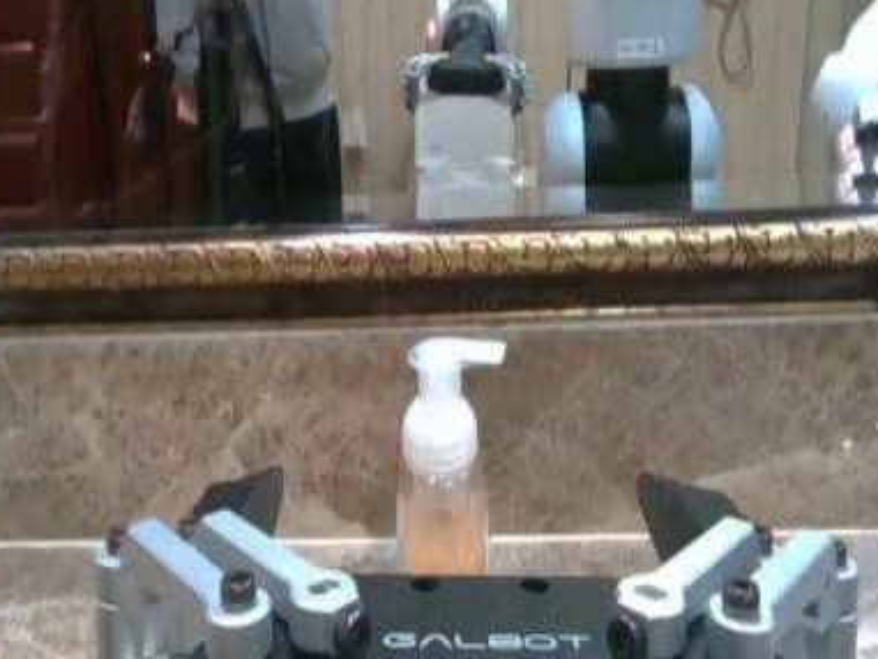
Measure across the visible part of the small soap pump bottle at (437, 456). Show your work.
Physical size ≈ 4.1 cm
Edges: (402, 454), (478, 460)
Apparent size = √((478 - 402)² + (460 - 454)²) = 76 px
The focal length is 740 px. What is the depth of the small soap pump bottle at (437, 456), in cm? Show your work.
Depth = focal length · physical size / apparent size = 740 · 4.1 / 76 = 39.9 cm
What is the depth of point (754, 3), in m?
2.59
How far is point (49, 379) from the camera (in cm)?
51.2
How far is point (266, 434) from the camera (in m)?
0.51
